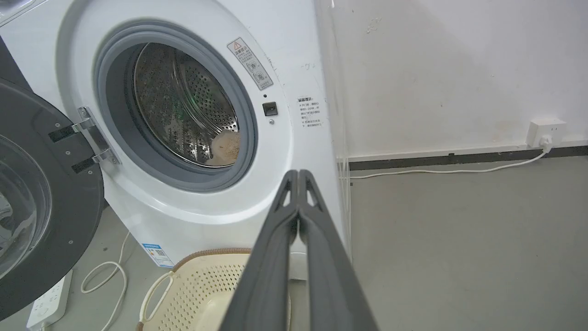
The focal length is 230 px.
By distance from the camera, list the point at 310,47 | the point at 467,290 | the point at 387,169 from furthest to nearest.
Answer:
the point at 387,169 > the point at 467,290 > the point at 310,47

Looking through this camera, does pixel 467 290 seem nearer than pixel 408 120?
Yes

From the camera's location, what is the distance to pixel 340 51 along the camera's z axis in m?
0.79

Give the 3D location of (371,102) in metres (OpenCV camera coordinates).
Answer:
(0.298, -0.228, 0.847)

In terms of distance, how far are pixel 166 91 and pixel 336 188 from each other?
0.46m

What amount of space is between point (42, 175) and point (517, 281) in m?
1.04

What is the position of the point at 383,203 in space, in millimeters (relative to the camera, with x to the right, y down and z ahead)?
(325, 144, 799)

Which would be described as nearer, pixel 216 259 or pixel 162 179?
pixel 162 179

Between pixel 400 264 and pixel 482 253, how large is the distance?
0.700 ft

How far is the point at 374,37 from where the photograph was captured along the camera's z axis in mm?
741

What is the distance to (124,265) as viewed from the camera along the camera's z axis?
0.80 metres

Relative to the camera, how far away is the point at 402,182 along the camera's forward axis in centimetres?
86.8

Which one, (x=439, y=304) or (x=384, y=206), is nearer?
(x=439, y=304)

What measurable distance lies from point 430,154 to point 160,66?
944 millimetres

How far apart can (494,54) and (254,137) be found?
82.3 cm

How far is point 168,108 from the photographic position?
554 millimetres

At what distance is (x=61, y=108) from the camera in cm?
45.3

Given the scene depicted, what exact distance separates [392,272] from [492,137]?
2.136 ft

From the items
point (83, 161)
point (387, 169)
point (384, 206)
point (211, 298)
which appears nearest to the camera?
point (83, 161)

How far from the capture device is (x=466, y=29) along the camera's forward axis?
672 millimetres

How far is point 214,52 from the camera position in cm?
35.0

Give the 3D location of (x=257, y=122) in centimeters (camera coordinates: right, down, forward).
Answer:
(-6.1, -7.2, 39.4)

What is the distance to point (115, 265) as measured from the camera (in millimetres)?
805
